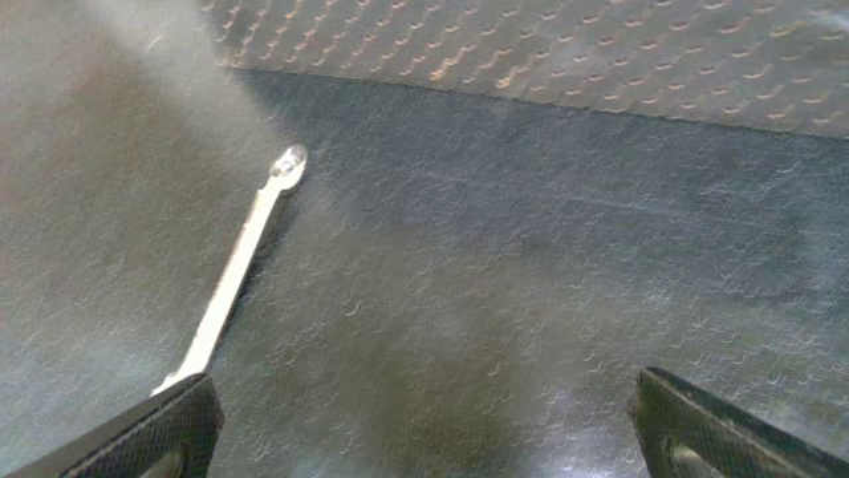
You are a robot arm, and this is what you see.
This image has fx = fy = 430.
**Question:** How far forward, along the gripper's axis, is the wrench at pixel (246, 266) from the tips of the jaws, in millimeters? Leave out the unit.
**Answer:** 171

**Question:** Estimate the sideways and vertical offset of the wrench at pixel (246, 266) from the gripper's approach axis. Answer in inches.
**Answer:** left by 4.9, down by 2.7

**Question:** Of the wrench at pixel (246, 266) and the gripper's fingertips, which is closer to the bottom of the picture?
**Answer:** the gripper's fingertips

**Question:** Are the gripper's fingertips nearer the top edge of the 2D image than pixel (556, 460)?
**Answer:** yes

